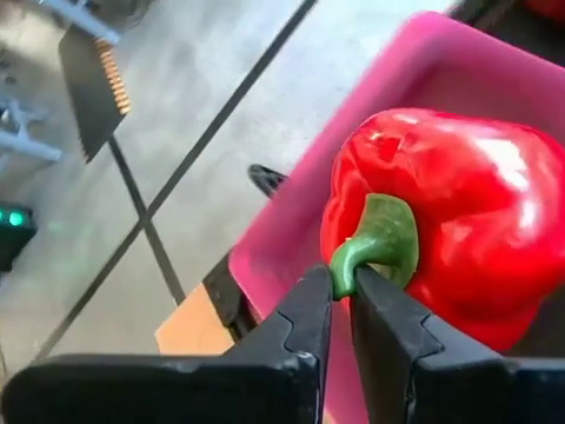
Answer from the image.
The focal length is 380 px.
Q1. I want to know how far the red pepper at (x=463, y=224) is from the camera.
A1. Somewhere near 0.09 meters.

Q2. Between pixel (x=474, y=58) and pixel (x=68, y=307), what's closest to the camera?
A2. That's pixel (x=474, y=58).

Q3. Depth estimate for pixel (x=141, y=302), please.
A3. I'd estimate 1.91 meters.

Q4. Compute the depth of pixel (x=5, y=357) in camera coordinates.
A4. Around 2.72 meters.

